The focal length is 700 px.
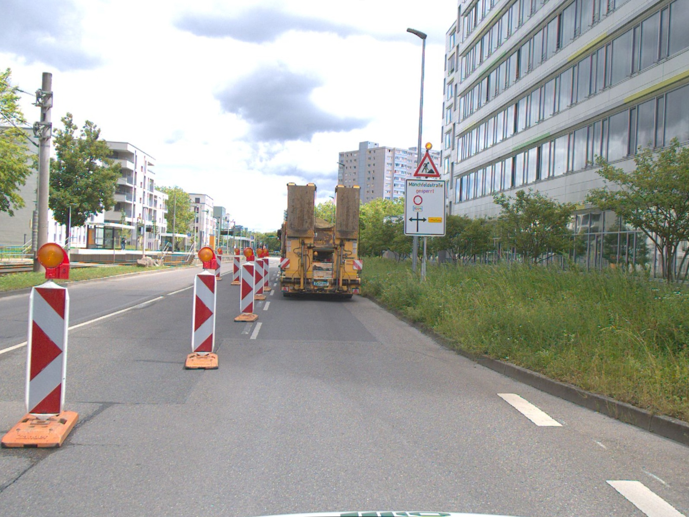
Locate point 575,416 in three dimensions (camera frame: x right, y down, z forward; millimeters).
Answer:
(2255, 1470, 6740)

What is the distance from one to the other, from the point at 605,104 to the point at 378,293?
16337mm

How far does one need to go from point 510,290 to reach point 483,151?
39062mm

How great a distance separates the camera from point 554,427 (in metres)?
6.39

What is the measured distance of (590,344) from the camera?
28.7ft

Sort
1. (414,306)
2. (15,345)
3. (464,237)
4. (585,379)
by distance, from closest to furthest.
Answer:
(585,379) → (15,345) → (414,306) → (464,237)

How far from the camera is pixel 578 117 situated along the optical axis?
1358 inches

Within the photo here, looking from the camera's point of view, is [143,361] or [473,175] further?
[473,175]

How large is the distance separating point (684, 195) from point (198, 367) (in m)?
10.3

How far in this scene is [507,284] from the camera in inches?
493

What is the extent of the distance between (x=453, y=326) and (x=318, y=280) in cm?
951

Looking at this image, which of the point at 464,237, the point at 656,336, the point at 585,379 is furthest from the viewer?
the point at 464,237

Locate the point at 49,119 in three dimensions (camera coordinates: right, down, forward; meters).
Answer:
(-12.47, -5.62, 29.65)

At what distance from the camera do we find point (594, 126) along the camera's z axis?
107 feet

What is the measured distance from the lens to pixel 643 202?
1476 centimetres

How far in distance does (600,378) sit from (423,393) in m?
1.91

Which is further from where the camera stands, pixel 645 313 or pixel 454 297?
pixel 454 297

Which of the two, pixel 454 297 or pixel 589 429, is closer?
pixel 589 429

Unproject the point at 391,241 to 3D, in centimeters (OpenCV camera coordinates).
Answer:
(326, -112, 4828)

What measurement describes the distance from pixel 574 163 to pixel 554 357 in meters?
28.5

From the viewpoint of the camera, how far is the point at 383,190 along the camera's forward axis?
20.6 metres

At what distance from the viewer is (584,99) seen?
33.7 metres

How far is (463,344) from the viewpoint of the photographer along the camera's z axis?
36.0 feet
